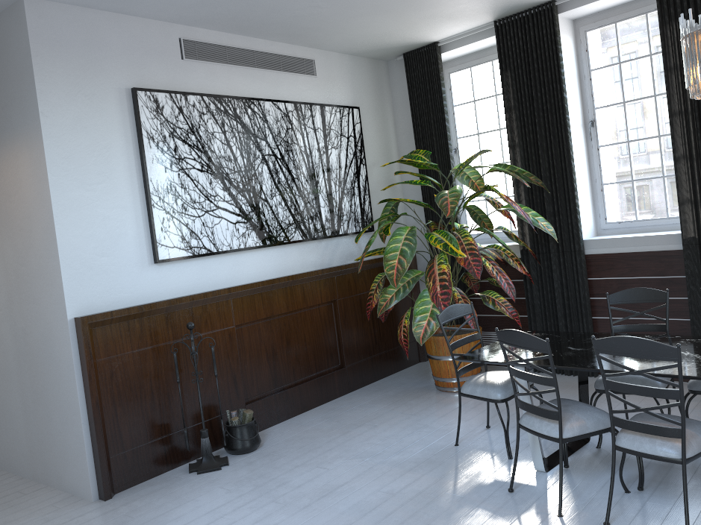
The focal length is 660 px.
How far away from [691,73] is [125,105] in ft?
11.8

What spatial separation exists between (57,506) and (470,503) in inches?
106

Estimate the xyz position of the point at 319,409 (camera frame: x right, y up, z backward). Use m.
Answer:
(-0.27, -1.30, -5.90)

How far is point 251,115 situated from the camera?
557 centimetres

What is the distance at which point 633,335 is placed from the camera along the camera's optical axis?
13.7 ft

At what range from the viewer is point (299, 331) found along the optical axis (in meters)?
5.94

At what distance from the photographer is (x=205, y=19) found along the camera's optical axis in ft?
16.6

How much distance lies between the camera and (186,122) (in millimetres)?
5055

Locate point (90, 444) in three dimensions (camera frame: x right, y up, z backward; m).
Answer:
(-1.71, -1.20, -4.39)

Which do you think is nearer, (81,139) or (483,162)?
(81,139)

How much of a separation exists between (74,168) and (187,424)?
2010 mm

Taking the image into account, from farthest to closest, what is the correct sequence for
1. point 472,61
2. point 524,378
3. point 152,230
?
point 472,61, point 152,230, point 524,378

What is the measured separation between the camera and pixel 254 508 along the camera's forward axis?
13.0 ft

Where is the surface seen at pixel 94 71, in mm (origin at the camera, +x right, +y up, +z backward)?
(-1768, 1317, -4531)

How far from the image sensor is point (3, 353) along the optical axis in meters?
5.02

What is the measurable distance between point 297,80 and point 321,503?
3.78 meters

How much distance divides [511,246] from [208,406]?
3.19m

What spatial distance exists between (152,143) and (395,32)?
2.56 m

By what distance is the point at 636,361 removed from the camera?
140 inches

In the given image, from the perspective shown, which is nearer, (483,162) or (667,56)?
(667,56)

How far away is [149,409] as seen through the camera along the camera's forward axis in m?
4.70

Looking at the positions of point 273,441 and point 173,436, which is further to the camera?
point 273,441

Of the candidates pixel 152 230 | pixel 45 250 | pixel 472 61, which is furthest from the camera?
pixel 472 61
